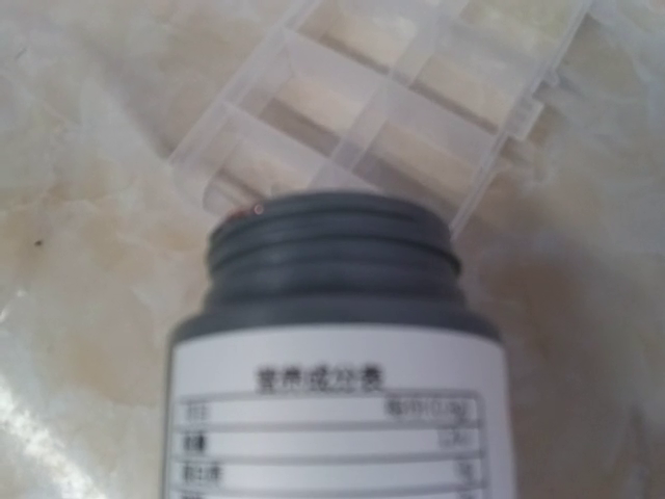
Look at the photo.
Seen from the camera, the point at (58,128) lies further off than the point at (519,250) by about 0.8 inches.
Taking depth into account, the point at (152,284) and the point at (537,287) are 3.9 inches apart.
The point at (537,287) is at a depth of 5.0 inches.
